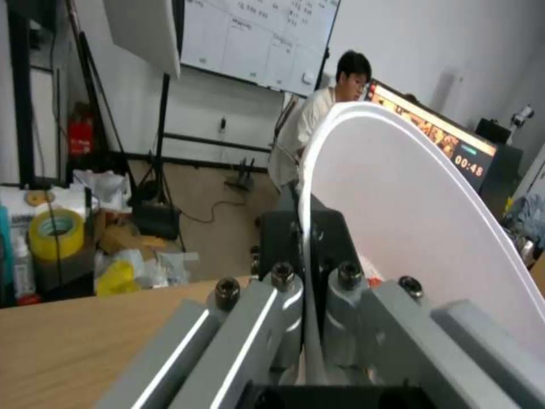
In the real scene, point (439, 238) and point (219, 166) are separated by 3.04 m, point to point.
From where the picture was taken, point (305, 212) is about 0.12 m away.
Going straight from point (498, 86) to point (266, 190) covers 4.67 m.
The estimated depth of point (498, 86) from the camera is 4.89 m.
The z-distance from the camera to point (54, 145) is 1.42 m.
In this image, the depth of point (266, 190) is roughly 3.25 m.
